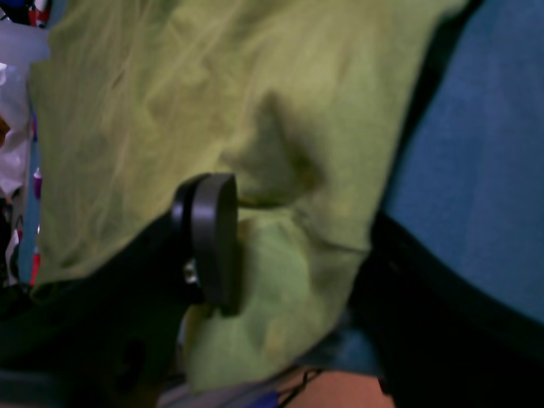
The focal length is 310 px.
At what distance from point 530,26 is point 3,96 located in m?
0.87

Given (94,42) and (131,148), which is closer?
(131,148)

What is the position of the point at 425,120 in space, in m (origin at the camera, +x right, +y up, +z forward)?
(0.050, 0.027, 0.101)

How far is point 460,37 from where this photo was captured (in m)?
0.09

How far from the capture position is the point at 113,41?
283 millimetres

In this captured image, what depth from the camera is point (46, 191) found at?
493mm

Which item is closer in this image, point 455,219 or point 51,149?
point 455,219

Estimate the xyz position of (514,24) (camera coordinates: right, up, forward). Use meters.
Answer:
(0.068, 0.050, 0.085)

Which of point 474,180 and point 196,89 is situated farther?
point 196,89

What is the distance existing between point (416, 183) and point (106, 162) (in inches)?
10.95

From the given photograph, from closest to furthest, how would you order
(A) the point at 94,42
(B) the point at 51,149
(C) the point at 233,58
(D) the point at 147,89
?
1. (C) the point at 233,58
2. (D) the point at 147,89
3. (A) the point at 94,42
4. (B) the point at 51,149

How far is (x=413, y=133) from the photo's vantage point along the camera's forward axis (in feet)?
0.34

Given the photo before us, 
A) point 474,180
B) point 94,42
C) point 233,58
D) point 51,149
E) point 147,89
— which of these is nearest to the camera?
point 474,180

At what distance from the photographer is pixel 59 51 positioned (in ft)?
1.41

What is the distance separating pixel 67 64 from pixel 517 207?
0.50m

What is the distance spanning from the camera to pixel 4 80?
2.087 ft

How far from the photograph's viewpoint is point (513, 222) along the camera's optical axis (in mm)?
85

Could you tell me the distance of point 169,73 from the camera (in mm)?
203

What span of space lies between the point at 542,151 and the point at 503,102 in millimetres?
17

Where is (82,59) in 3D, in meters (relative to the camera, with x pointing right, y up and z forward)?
(-0.216, 0.165, 0.357)

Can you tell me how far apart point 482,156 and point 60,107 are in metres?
0.50

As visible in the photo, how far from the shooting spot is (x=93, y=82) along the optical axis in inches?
12.91
